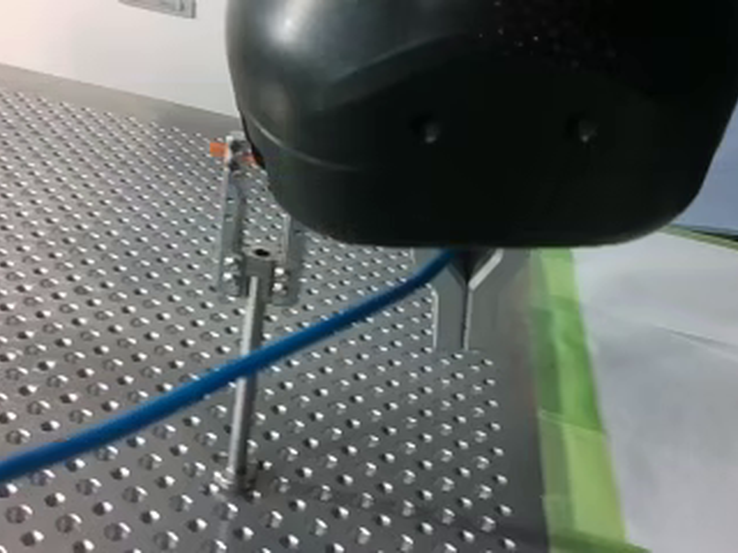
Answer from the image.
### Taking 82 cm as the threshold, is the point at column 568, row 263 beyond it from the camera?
no

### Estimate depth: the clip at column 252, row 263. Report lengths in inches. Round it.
11

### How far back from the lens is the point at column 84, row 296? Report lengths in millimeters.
428

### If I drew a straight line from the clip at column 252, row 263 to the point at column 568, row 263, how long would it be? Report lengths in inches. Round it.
15

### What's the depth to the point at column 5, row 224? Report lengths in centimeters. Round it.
48

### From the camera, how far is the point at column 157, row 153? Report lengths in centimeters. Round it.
62

